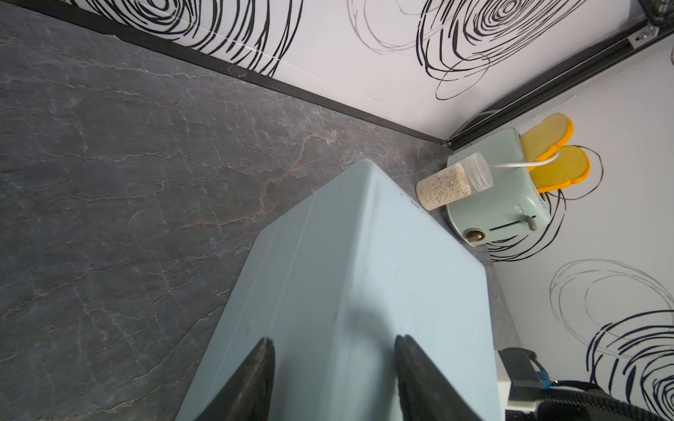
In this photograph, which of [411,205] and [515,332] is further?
[515,332]

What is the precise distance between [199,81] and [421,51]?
370 millimetres

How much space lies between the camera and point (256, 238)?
0.790 feet

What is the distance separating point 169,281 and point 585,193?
2.684 ft

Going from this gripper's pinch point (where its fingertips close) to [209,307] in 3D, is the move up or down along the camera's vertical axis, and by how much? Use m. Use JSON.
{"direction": "down", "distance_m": 0.026}

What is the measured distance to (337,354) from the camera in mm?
79

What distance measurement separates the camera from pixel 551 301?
603mm

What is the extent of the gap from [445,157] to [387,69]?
32.8cm

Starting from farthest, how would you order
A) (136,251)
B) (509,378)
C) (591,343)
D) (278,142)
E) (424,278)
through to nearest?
(591,343)
(278,142)
(509,378)
(136,251)
(424,278)

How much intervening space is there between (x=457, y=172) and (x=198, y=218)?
16.49 inches

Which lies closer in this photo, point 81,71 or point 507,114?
point 81,71

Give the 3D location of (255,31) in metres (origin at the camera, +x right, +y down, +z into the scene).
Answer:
(-0.102, -0.217, 0.301)

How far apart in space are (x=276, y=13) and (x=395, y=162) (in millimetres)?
302

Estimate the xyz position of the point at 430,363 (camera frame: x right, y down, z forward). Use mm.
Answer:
(31, 46, 77)

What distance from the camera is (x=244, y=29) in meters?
0.295

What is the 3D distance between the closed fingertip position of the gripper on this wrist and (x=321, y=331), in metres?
0.013

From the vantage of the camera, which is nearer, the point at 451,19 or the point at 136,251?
the point at 136,251

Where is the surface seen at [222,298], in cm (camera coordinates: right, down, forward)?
(-10.1, 7.2, 21.1)

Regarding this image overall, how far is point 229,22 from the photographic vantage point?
11.16 inches

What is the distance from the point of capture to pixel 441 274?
13.6 centimetres

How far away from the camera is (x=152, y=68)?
0.764 ft

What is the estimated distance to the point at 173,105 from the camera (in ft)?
0.770

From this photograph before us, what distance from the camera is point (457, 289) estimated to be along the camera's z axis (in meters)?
0.143

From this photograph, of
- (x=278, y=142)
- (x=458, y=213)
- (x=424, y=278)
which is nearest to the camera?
(x=424, y=278)

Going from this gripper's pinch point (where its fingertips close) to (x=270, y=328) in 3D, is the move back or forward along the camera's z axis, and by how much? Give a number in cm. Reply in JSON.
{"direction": "forward", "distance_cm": 2.7}

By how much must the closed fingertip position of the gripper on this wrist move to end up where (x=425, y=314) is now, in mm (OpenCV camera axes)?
(44, -4, 20)

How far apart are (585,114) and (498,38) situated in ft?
1.007
